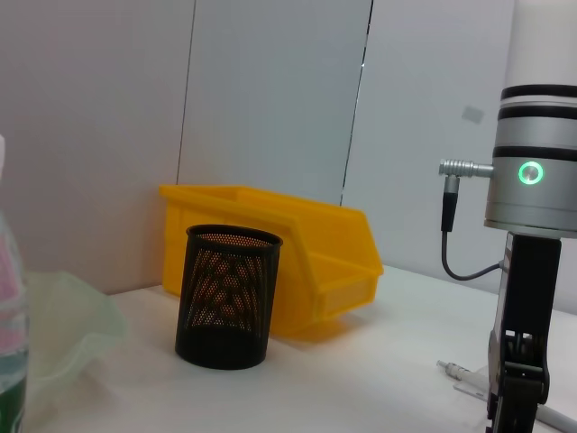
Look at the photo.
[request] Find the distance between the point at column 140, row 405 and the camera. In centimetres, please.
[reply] 37.6 centimetres
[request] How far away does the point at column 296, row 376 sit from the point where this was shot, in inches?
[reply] 17.8 inches
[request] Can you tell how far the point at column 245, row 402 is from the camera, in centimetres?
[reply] 39.8 centimetres
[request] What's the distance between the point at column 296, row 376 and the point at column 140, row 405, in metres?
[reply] 0.132 metres
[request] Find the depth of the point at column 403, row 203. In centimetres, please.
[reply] 91.8 centimetres
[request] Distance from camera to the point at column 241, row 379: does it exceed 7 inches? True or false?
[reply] true
